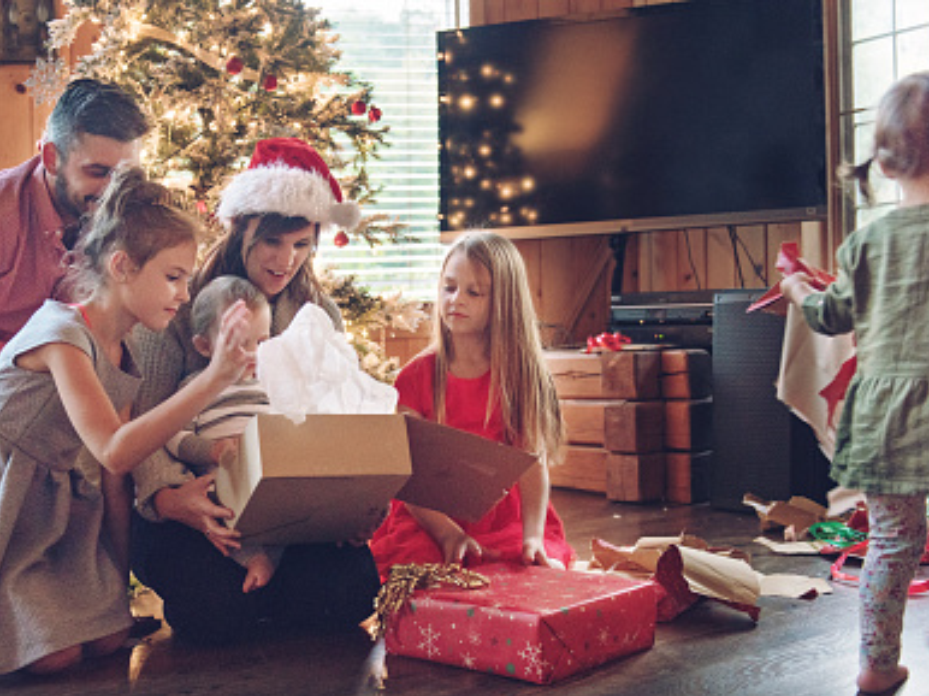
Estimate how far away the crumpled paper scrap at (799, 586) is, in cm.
235.2
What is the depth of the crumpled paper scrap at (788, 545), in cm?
279.7
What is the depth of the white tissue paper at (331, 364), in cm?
172.3
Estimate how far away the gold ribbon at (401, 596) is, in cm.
187.9
